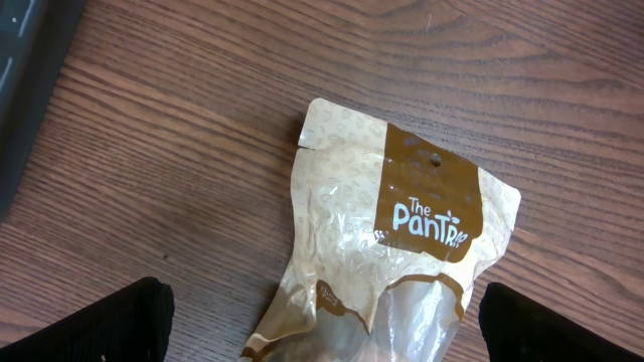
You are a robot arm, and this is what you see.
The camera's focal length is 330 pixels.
Q1. Estimate depth: the point at (268, 262).
A1. 20.8 cm

Q2. Which one is closer to the lens, the point at (324, 201) or the point at (55, 220), in this image?
A2. The point at (324, 201)

Q3. From where the camera stands, is the point at (169, 98) or the point at (383, 237) closer?
A3. The point at (383, 237)

Q4. what depth is the point at (550, 219) at
A4. 21.6 cm

Q5. Depth to the point at (222, 153), please.
A5. 20.8 cm

